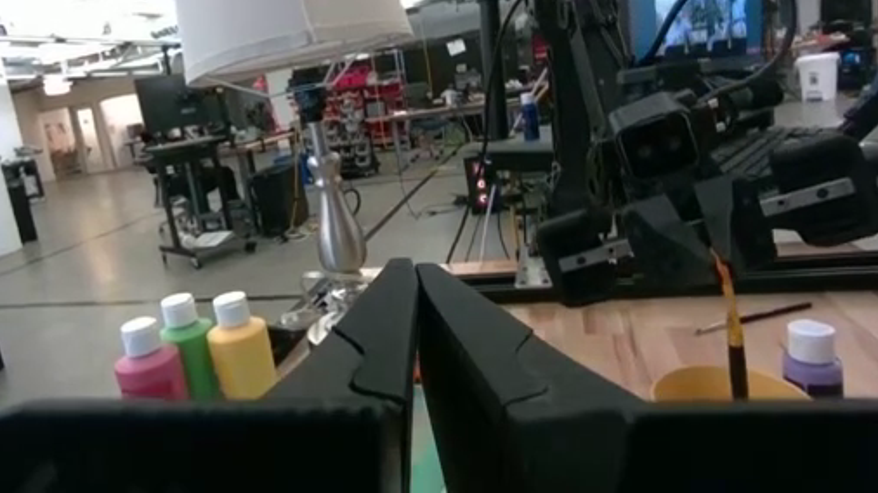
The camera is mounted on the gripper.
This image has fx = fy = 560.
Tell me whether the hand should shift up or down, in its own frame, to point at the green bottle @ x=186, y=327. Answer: down
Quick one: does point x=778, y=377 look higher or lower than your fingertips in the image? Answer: lower
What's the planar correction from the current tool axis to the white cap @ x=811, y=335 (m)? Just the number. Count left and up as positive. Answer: (-0.246, -0.134)
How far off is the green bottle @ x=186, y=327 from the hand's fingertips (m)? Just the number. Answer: 0.389
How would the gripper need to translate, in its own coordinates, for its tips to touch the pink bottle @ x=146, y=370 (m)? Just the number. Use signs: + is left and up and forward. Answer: (0.173, -0.217, 0.249)
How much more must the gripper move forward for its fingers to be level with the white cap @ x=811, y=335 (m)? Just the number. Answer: 0.174
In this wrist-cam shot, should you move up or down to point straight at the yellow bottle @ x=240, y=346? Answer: down
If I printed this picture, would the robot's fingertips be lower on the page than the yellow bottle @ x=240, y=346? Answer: no
